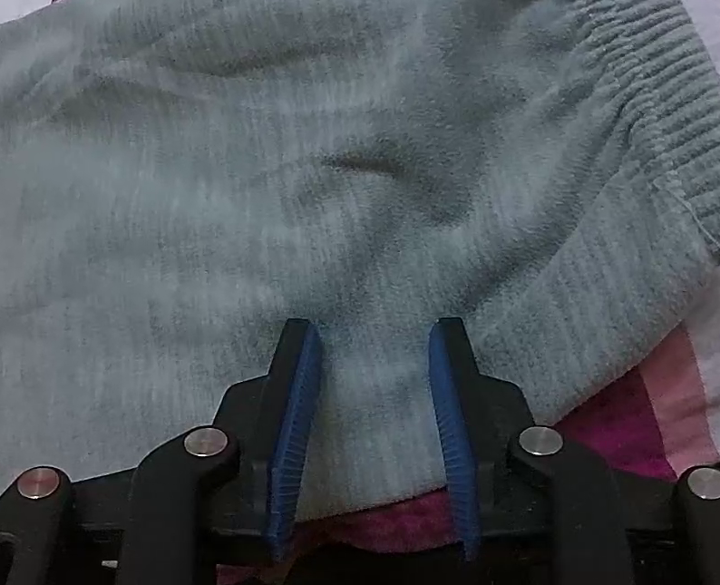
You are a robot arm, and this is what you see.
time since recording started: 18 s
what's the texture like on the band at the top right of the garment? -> ribbed and gathered
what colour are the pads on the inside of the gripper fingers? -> blue
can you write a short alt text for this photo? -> an open two-fingered gripper reaches over a piece of soft fabric clothing laid on a striped cloth.
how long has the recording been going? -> it's been going for 18 seconds.
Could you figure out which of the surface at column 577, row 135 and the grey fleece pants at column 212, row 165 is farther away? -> the grey fleece pants at column 212, row 165
